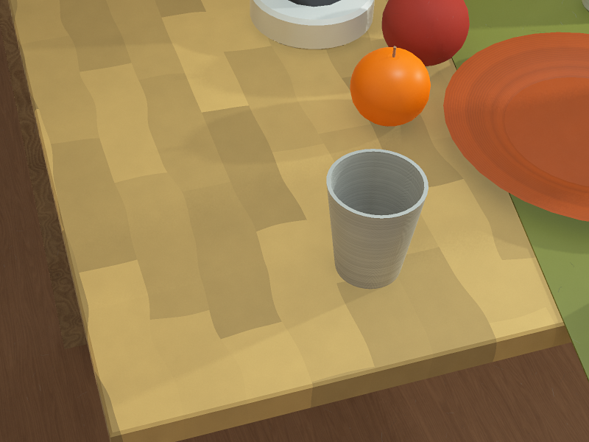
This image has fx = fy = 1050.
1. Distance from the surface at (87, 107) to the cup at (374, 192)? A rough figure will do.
298 millimetres
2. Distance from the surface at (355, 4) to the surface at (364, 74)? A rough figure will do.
140 millimetres
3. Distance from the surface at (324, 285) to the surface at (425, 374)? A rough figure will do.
102 millimetres
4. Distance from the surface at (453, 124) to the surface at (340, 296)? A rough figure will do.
215 millimetres
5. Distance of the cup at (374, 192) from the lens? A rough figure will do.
812 millimetres
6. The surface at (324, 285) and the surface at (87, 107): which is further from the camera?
The surface at (87, 107)
